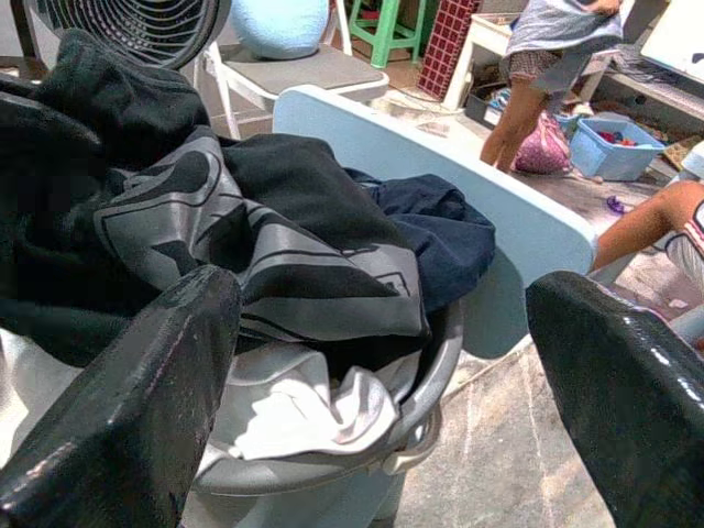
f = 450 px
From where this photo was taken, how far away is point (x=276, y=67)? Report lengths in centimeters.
Approx. 111.1 cm
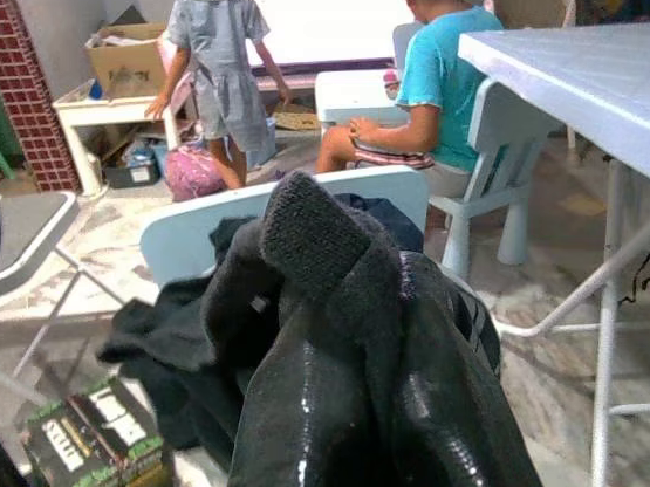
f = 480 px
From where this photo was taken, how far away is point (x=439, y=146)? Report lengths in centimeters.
Approx. 121.5 cm
